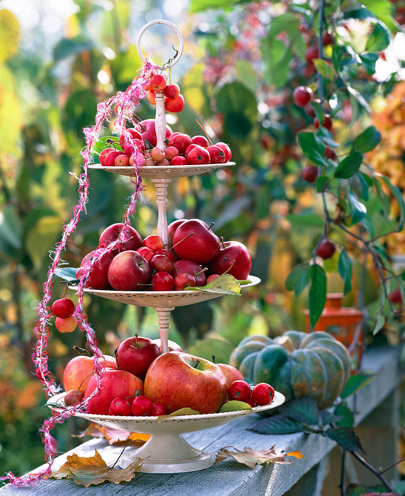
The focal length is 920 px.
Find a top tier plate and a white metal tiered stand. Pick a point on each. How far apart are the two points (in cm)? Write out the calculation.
Top tier plate: pixel (164, 170), depth: about 99.6 cm
White metal tiered stand: pixel (166, 429), depth: about 100.5 cm
Difference in the image plane: about 28.0 cm
Depth difference = 100.5 - 99.6 = 0.9 cm
Straight-line distance = sqrt(difference in the image plane^2 + depth difference^2) = sqrt(28.0^2 + 0.9^2) = 28.0 cm
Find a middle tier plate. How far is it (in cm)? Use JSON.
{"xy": [161, 296], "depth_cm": 96.5}
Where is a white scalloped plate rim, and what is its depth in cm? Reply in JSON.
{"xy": [175, 418], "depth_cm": 96.3}
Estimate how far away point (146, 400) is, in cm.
97.4
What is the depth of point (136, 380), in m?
1.006
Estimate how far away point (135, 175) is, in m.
0.974
